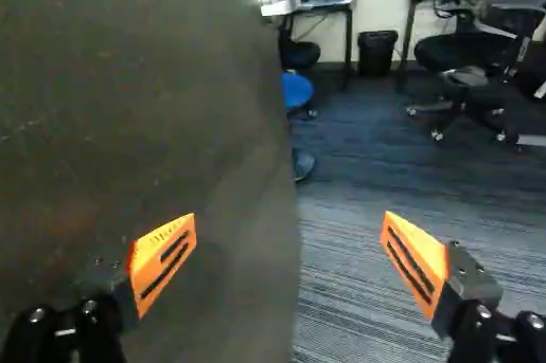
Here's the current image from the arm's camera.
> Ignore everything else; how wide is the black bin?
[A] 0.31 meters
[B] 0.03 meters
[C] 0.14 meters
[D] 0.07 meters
A
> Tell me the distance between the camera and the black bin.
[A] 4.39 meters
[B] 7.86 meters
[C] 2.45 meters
C
